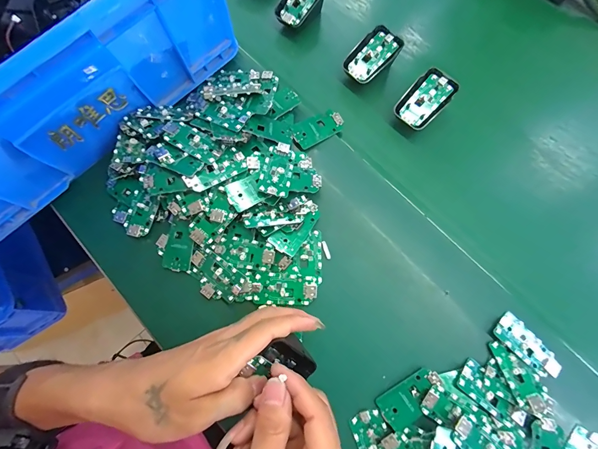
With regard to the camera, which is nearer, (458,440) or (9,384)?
(9,384)

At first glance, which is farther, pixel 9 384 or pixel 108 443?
pixel 108 443

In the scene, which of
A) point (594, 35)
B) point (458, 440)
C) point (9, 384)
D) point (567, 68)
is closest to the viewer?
point (9, 384)

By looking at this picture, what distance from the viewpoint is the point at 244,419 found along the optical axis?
0.229 m

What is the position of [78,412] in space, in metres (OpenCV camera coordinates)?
(-0.151, 0.128, 0.219)

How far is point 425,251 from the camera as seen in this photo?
1.164ft

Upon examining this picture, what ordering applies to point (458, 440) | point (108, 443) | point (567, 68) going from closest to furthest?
point (458, 440) → point (108, 443) → point (567, 68)

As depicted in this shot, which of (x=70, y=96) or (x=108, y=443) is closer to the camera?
(x=70, y=96)

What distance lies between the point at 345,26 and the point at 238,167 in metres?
0.267

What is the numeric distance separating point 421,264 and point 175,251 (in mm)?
264

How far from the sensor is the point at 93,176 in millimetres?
372

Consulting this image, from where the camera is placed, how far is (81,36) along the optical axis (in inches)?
10.23

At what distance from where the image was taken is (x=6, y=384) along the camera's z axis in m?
0.247

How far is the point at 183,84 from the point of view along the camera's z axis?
38.6cm

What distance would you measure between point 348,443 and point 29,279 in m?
0.600

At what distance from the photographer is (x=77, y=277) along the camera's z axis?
696 millimetres

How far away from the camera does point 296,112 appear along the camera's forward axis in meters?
0.379

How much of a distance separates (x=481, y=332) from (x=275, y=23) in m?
0.455

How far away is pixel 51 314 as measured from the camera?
0.601 meters

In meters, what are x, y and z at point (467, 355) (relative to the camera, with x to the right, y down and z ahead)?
(0.165, 0.128, 0.314)

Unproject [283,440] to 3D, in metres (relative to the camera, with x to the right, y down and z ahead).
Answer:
(-0.010, 0.140, 0.208)

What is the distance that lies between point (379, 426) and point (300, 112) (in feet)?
1.116

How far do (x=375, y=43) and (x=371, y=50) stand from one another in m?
0.012
